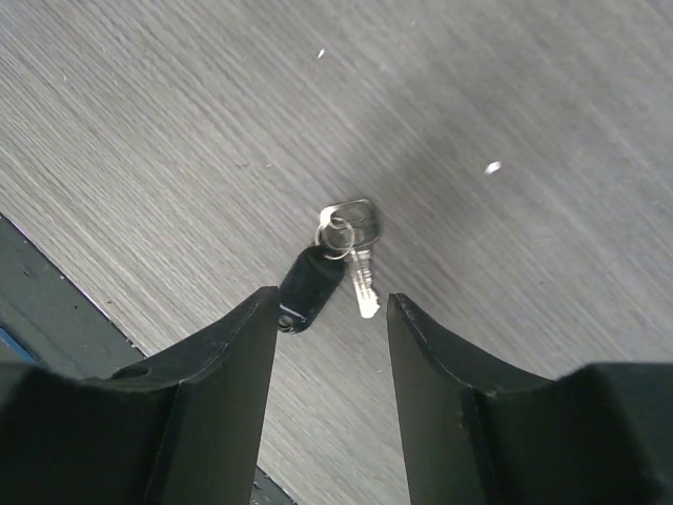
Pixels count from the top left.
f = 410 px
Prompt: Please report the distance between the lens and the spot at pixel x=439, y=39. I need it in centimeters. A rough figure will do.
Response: 15cm or so.

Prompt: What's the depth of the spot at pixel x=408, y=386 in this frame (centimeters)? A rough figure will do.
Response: Roughly 11cm.

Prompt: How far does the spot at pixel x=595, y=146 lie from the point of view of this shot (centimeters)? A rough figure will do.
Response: Looks like 15cm.

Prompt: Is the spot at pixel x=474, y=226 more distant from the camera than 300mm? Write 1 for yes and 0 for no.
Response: 0

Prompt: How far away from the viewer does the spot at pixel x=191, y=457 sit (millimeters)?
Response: The camera is 66mm from the spot at pixel x=191, y=457.

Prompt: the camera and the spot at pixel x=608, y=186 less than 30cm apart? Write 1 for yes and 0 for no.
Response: 1

